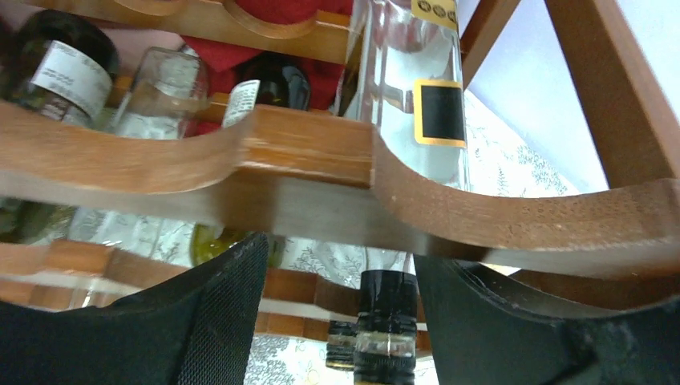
Suppose another picture is butted against this photo's right edge. Is the wine bottle at <62, 63> nearer that shared border than the opposite edge?
Answer:
no
Pushing the dark label at <438, 94> in a straight line until it touches the wine bottle at <62, 63>: which way does the dark label at <438, 94> travel in the camera's view, right or left?
Answer:
left
